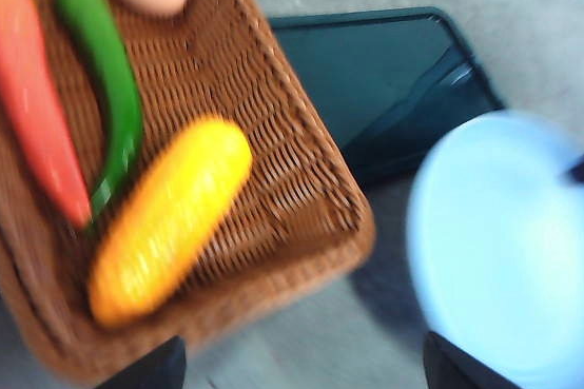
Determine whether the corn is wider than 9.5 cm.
no
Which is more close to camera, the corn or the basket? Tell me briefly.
The corn is closest.
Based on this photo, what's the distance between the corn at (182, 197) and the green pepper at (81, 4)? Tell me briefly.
Straight line: 14.5 cm.
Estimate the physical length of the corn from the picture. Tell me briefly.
Roughly 13.6 cm.
